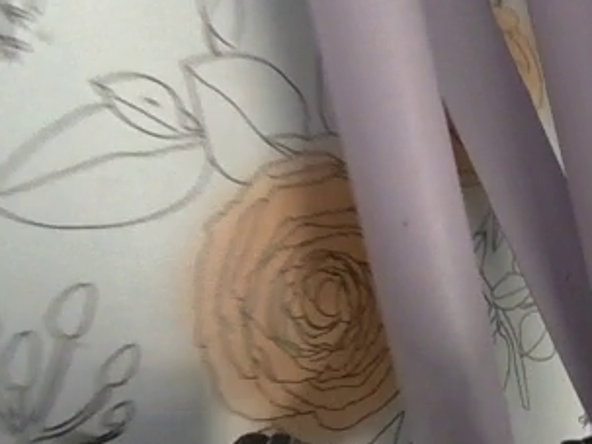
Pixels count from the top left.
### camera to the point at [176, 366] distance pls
10.4 centimeters

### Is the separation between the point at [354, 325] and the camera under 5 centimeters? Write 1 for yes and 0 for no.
0

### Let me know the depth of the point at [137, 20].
10.0 centimeters

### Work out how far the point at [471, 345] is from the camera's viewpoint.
10.0 centimeters

